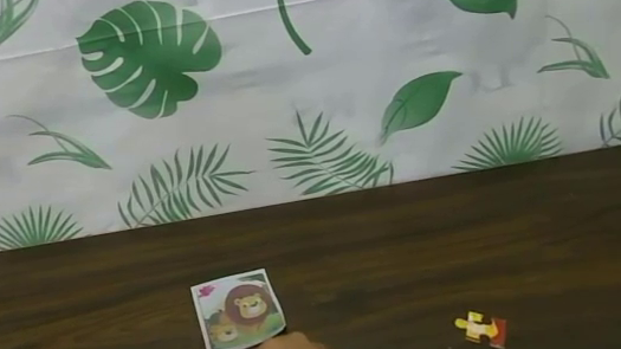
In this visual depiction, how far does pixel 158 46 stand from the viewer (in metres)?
0.560

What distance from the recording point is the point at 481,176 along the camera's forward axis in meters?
0.754

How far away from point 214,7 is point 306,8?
0.097m

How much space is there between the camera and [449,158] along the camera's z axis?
73.4 cm

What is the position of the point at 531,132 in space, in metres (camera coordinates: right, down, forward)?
(0.267, -0.063, 0.742)

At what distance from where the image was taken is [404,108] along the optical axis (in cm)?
67.8

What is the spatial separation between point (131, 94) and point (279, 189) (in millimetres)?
223

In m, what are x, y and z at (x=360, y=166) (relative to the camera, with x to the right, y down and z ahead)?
(0.059, -0.014, 0.713)

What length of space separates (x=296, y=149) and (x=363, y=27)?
0.574ft

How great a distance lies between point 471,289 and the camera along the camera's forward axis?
23.48 inches

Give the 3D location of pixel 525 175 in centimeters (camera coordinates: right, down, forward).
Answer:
(25.8, -0.4, 74.9)

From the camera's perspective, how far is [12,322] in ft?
1.900

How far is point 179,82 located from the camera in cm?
59.3

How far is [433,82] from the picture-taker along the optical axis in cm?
66.1

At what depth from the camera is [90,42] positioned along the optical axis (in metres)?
0.540

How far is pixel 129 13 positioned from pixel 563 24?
0.482 m
